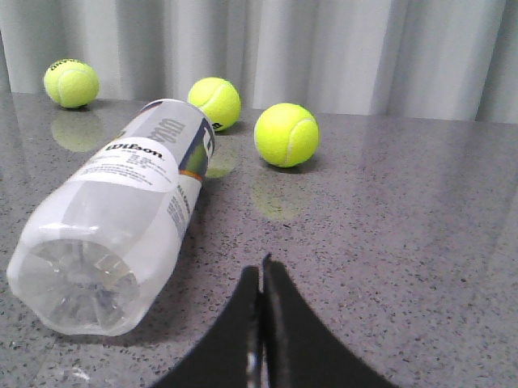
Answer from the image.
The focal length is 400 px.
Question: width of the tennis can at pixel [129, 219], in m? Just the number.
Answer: 0.069

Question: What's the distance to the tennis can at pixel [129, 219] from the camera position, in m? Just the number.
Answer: 0.192

